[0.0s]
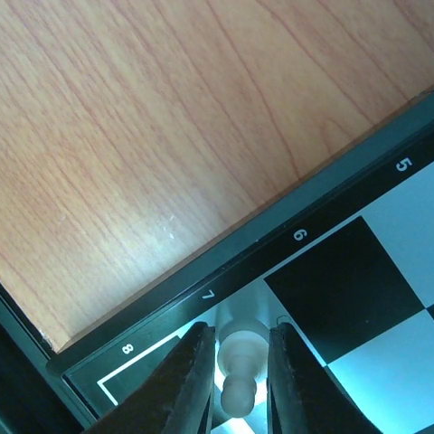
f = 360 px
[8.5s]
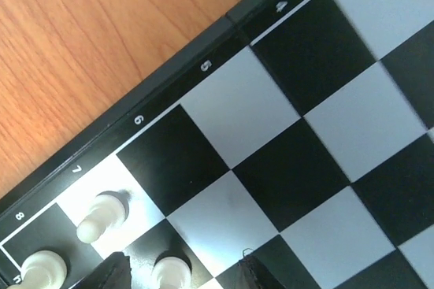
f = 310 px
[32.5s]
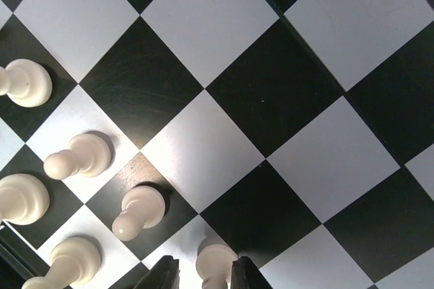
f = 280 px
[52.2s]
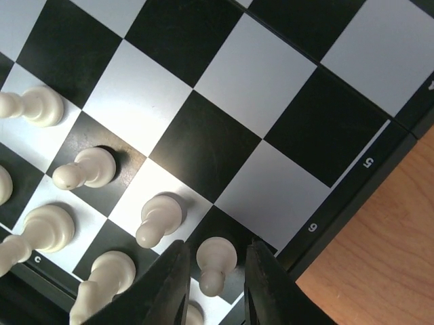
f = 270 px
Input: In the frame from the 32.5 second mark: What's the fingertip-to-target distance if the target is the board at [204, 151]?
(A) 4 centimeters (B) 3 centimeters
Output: A
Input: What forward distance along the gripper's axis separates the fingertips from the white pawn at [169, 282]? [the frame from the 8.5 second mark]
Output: 1 centimeter.
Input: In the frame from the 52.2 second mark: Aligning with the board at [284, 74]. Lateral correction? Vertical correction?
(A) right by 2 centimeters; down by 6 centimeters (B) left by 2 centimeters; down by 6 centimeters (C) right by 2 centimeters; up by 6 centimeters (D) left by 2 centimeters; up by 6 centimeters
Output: C
